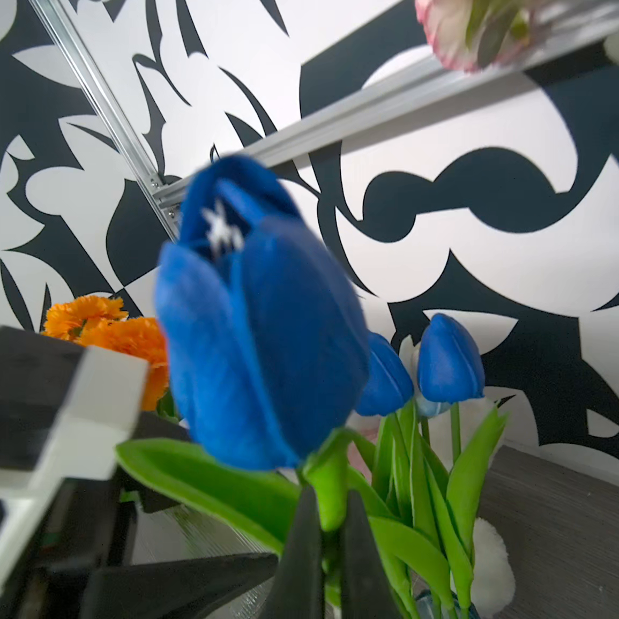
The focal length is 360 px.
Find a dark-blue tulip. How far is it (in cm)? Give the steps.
Pixel: (449, 372)
Endpoints: (418, 358), (480, 358)
Size in pixels = 480 − 418 = 62 px
Actual size ≈ 3.0 cm
Depth = focal length × actual size ÷ size in pixels = 360 × 3.0 ÷ 62 = 17.4 cm
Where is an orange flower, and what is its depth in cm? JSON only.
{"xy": [74, 316], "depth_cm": 36.5}
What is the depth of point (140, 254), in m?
0.725
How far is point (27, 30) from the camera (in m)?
0.594
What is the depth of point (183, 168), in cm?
63.7
